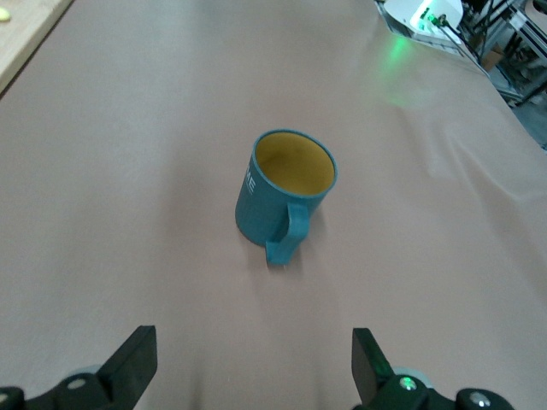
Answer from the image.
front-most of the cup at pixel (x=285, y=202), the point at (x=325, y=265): cup at pixel (x=285, y=202)
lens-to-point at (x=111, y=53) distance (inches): 17.9
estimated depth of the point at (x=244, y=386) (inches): 10.1
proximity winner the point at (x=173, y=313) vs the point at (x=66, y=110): point at (x=173, y=313)
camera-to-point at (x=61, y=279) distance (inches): 10.4
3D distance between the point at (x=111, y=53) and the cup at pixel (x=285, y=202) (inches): 14.4
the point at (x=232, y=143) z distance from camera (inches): 16.3
